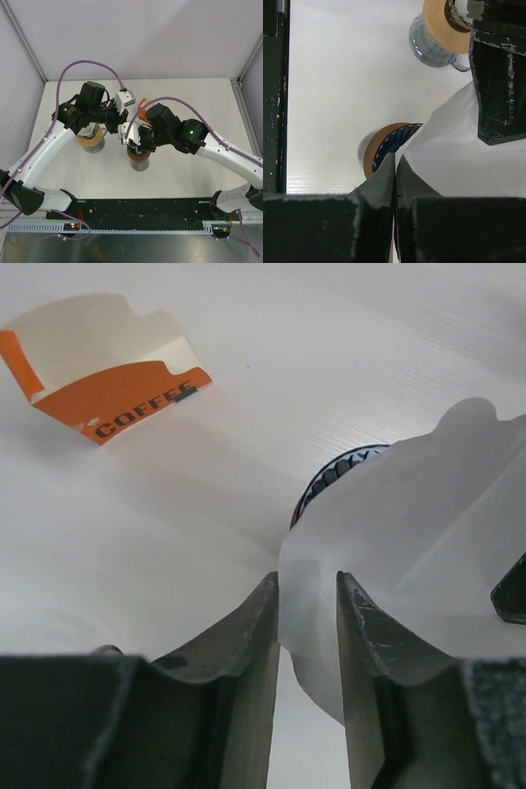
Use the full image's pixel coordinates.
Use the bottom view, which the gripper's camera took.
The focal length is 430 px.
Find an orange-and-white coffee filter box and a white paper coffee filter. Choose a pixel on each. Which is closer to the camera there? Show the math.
Orange-and-white coffee filter box: pixel (102, 367), depth ≈ 30.1 cm
White paper coffee filter: pixel (431, 547), depth ≈ 19.2 cm
Depths: 19.2 < 30.1
Answer: white paper coffee filter
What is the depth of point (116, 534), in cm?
40.6
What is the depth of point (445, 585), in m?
0.184
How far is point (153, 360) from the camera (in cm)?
33.4
